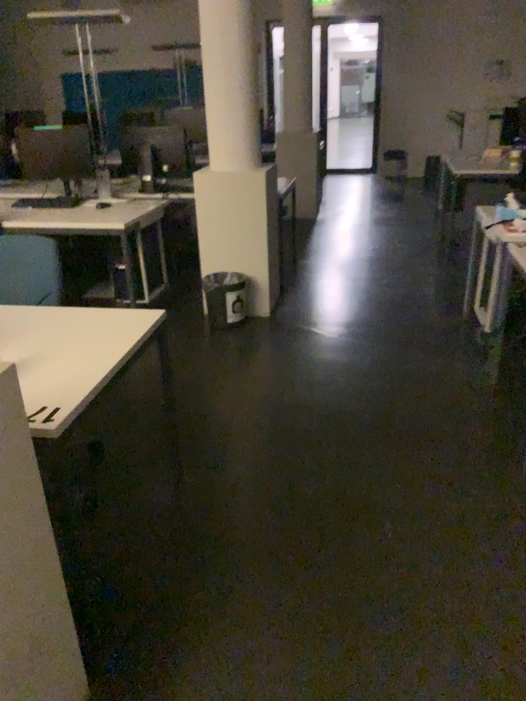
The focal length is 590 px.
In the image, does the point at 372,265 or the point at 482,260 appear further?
the point at 372,265

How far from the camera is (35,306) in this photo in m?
2.21

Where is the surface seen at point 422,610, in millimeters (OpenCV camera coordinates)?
(474, 793, 1733)

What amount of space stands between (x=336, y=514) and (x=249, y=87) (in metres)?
2.65

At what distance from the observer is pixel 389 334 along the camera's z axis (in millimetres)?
3639

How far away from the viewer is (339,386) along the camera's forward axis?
305 centimetres

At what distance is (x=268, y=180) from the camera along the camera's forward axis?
162 inches

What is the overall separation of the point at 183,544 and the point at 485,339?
195 centimetres

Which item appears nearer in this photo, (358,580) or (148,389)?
(358,580)

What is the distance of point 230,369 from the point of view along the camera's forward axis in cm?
327

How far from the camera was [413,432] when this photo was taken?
2623mm

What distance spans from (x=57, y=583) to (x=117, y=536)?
731 millimetres

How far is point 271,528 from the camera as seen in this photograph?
2.08 m

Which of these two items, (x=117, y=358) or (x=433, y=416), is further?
(x=433, y=416)

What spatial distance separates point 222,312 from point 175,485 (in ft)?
5.63

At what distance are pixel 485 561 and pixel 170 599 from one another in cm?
102

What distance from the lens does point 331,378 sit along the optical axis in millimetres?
3139

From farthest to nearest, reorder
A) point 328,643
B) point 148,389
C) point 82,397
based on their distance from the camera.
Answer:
point 148,389
point 328,643
point 82,397

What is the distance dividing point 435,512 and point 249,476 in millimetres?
728

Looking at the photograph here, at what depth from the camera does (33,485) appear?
1.23 metres

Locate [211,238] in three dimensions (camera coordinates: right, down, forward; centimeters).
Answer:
(-34, -70, 390)

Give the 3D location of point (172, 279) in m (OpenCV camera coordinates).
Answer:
(-0.73, -0.52, 4.77)

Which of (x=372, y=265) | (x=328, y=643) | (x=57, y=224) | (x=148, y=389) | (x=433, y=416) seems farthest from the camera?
(x=372, y=265)
